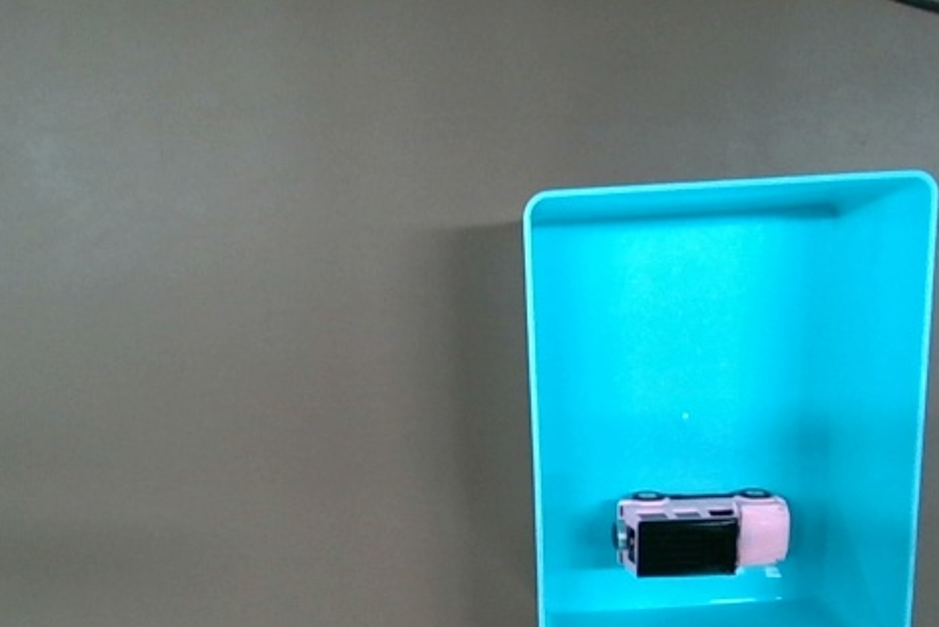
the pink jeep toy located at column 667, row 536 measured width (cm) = 5.6
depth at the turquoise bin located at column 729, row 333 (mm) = 558
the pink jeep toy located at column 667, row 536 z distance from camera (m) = 0.532
